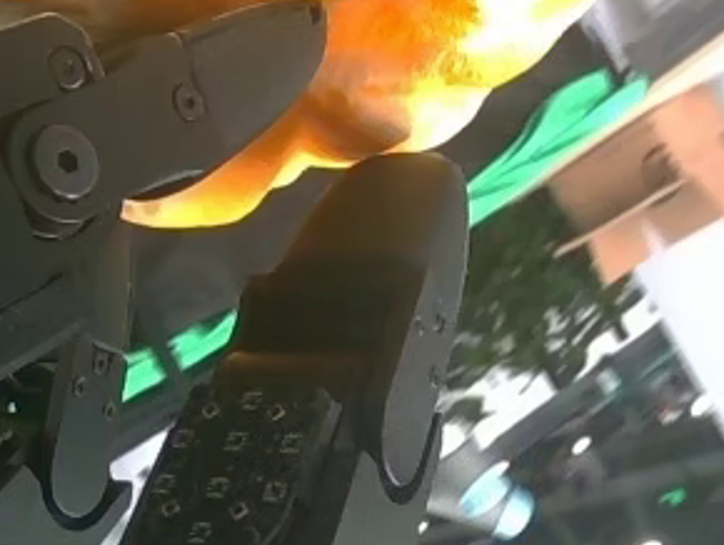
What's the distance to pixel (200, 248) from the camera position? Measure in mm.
1072
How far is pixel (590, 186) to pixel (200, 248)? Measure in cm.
162.3
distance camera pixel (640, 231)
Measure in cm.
262.9
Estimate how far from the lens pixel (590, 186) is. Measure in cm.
250.2
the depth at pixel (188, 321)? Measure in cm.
103.7
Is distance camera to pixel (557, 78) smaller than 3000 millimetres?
yes
